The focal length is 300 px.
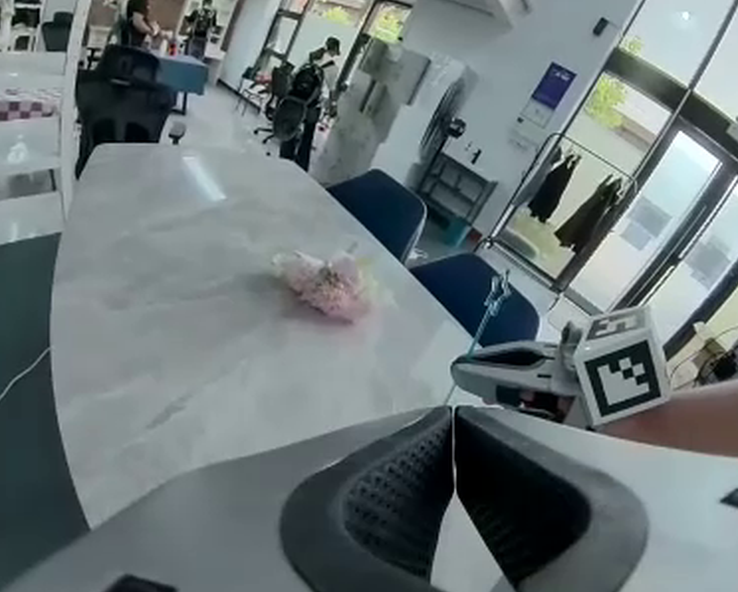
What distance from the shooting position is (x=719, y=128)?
1434mm

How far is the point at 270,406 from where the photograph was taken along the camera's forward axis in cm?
39.8

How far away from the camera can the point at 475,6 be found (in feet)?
8.044

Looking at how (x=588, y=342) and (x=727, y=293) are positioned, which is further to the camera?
(x=727, y=293)

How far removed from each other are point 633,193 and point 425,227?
7.891ft

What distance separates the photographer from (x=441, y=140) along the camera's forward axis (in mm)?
2411

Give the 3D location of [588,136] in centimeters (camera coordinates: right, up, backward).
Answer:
(231.7, 176.0, -239.6)

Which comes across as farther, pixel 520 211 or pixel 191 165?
pixel 520 211

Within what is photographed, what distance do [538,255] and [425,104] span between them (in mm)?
2298

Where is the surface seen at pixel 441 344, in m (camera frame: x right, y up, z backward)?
(0.144, -0.101, -0.596)

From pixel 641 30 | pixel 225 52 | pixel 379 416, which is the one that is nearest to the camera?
pixel 379 416

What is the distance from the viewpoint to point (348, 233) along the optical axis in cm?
81.1

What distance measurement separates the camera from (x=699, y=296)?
6.839ft

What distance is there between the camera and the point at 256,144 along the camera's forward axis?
159.34 inches

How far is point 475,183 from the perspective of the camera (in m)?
3.073

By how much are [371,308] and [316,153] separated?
13.838ft

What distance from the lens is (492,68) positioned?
261.8cm

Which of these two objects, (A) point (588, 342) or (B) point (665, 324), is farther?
(B) point (665, 324)

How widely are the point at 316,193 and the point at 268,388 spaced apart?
0.682 m

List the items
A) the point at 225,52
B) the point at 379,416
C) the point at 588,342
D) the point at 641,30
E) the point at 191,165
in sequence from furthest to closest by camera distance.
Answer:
1. the point at 225,52
2. the point at 641,30
3. the point at 191,165
4. the point at 379,416
5. the point at 588,342

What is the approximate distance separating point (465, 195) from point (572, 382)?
337.1 centimetres

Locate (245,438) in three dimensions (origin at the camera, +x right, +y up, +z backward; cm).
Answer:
(-15.4, -17.0, -35.6)

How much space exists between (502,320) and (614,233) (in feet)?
10.284
